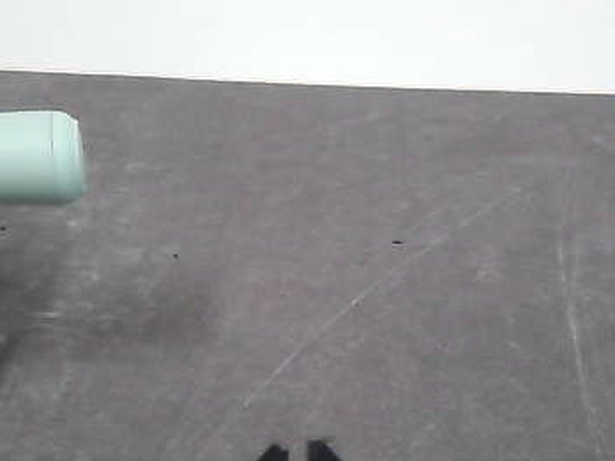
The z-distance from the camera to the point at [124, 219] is 47.1 cm.
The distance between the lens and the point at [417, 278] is 42.7 cm.
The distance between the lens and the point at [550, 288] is 42.4 cm.
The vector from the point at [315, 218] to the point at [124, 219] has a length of 11.4 cm.
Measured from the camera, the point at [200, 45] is 70.3 cm away.
